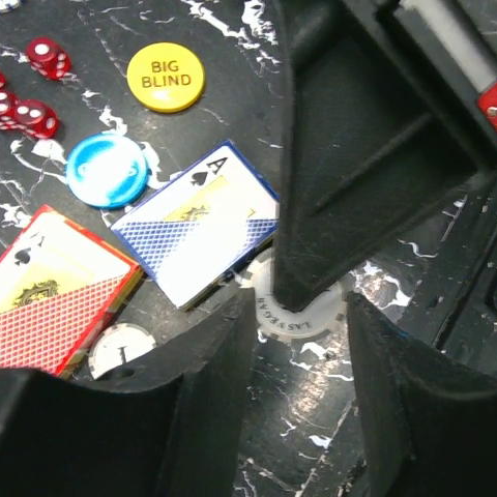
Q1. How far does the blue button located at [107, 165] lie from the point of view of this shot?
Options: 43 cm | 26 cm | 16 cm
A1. 26 cm

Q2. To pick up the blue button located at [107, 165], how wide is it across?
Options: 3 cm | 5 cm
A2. 5 cm

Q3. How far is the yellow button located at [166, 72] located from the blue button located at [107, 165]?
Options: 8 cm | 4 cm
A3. 8 cm

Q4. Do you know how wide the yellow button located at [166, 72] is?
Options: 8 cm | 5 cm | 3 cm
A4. 5 cm

